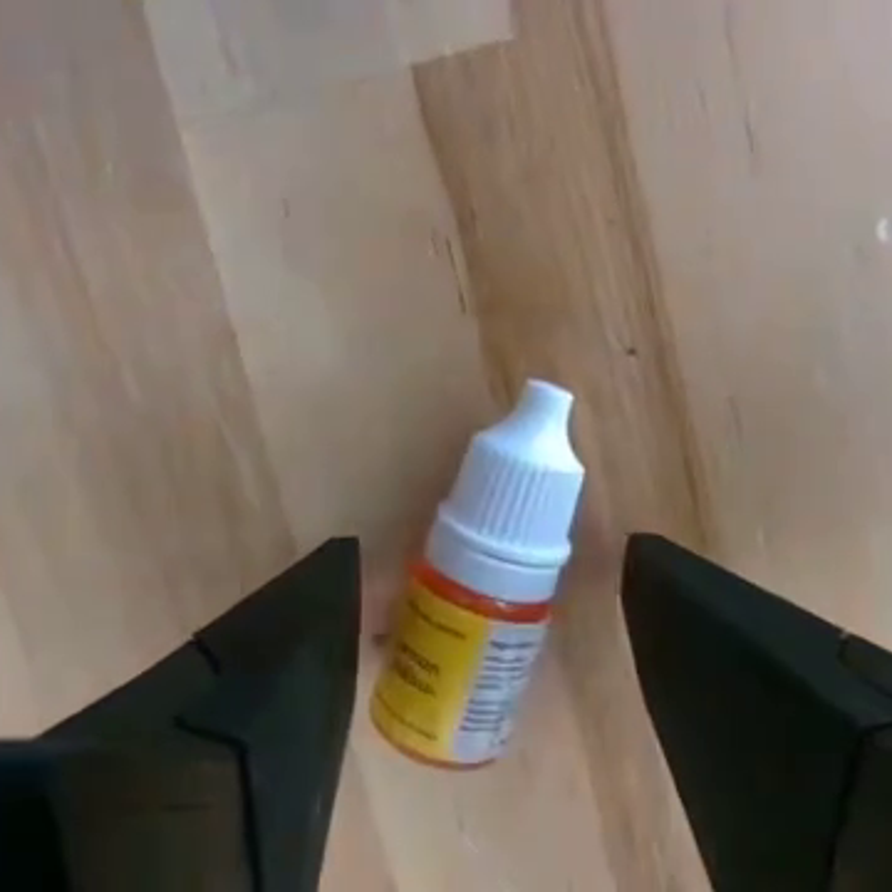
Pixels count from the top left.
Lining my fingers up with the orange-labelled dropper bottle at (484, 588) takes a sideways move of 0.004 meters left.
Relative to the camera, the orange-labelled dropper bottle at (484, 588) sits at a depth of 0.097 meters.
